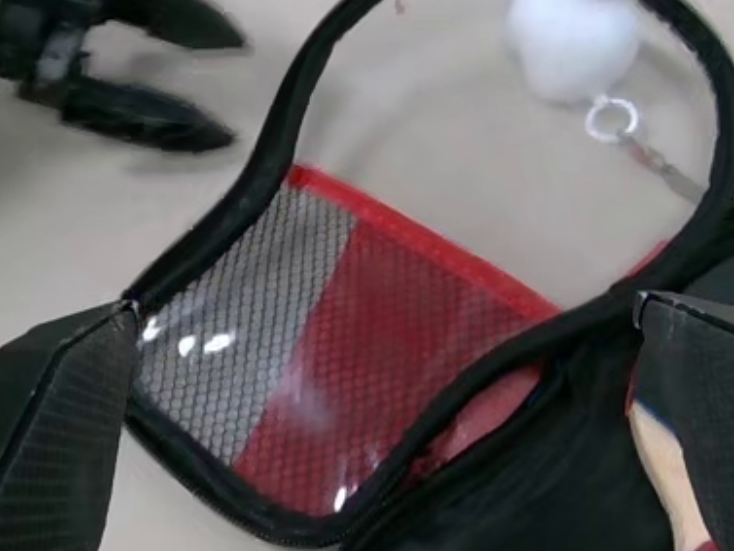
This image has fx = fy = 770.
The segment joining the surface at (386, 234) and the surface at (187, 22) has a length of 16.2 cm.
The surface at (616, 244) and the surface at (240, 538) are 17.2 cm apart.
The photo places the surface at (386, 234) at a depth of 28.9 cm.
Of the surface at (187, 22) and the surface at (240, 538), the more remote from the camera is the surface at (187, 22).
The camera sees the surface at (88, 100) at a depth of 32.7 cm.
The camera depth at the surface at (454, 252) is 28.2 cm.
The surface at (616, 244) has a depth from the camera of 29.6 cm.
